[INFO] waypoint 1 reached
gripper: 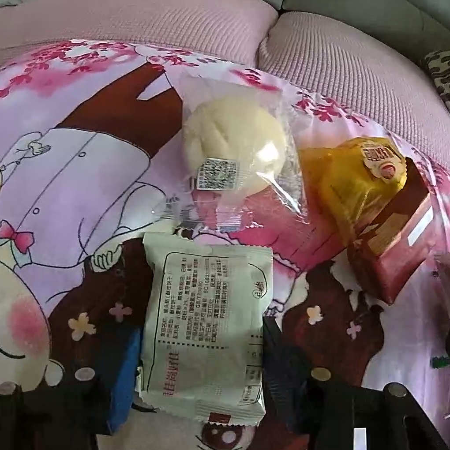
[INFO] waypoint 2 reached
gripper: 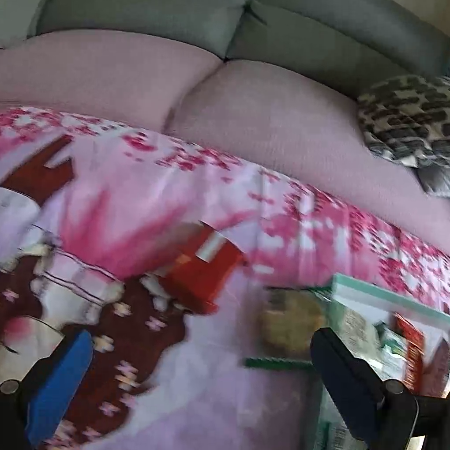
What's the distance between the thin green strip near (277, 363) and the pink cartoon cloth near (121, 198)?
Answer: Close to 21.1 cm.
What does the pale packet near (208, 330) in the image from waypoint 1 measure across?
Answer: About 4.9 cm across.
